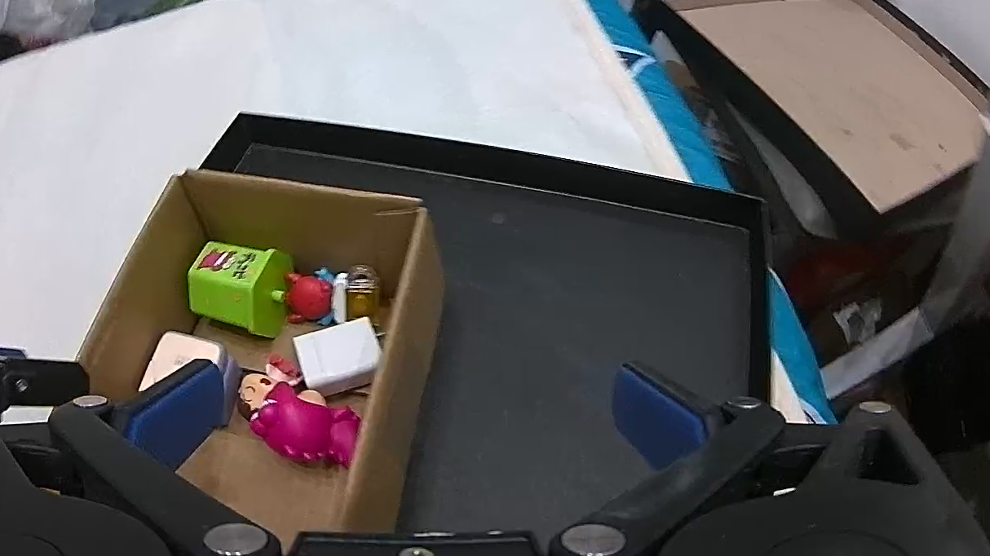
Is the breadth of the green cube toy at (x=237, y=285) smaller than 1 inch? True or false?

False.

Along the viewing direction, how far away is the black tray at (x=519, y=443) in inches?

13.4

